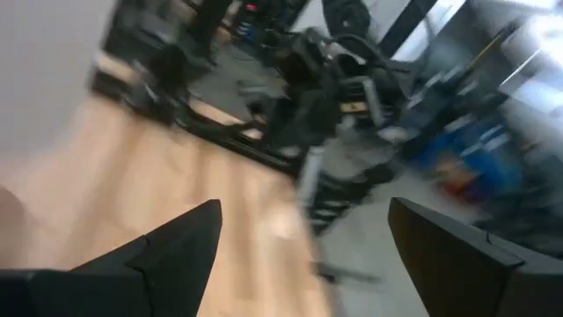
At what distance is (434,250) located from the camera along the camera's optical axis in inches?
3.17

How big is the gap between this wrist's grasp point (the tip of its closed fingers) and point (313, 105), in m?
0.23

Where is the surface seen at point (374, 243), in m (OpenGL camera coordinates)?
(0.873, -0.784, -2.731)

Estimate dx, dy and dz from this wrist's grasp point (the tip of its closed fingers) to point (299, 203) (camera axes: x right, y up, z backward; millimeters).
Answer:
(29, -83, -585)

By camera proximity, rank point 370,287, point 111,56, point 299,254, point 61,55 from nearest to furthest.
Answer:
point 61,55 → point 299,254 → point 111,56 → point 370,287

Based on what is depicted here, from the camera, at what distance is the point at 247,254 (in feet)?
1.53

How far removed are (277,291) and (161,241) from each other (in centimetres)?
41.7

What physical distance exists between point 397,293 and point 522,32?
12.505ft

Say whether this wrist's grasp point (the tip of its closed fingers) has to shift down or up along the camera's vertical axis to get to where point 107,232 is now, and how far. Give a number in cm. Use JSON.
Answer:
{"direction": "down", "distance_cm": 7.0}

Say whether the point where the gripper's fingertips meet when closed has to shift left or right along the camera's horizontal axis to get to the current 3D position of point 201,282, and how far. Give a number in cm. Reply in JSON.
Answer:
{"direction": "left", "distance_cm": 3.5}

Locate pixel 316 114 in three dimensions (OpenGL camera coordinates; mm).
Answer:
(38, 54, -330)

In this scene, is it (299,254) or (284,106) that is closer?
(284,106)

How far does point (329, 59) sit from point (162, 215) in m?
0.32

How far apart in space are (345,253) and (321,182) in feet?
5.42

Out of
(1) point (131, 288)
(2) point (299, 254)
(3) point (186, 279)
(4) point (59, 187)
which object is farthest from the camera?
(2) point (299, 254)

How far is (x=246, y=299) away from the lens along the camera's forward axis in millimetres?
400

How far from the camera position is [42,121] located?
17.3cm

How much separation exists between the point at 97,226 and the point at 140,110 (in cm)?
30.4

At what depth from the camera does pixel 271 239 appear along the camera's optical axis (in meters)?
0.53

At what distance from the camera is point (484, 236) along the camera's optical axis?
0.07 metres

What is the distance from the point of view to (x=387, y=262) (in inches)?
101.27

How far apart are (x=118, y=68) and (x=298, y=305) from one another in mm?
619

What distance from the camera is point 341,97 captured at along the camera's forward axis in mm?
324

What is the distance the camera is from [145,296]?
0.193ft

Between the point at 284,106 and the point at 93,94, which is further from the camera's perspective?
the point at 93,94

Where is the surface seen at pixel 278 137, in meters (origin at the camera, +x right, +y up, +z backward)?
(-0.006, 0.029, -0.351)

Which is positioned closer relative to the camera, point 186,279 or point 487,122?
point 186,279
